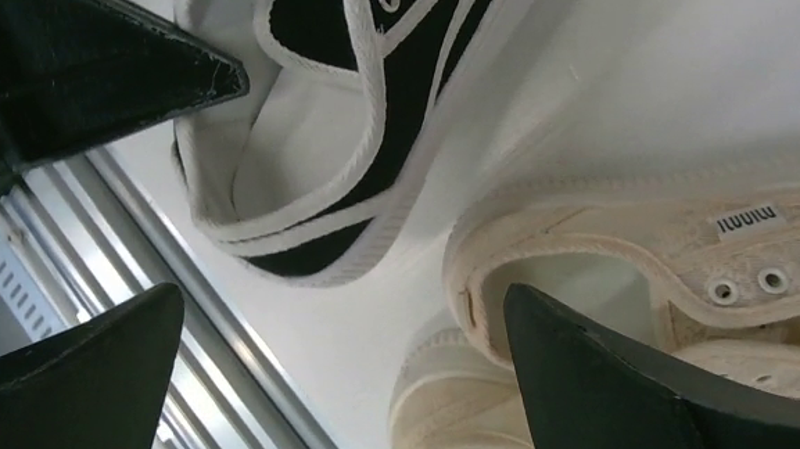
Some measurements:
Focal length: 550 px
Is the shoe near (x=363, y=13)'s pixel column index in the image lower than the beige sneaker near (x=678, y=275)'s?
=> Yes
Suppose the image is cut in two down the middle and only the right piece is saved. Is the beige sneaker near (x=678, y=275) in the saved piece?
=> Yes
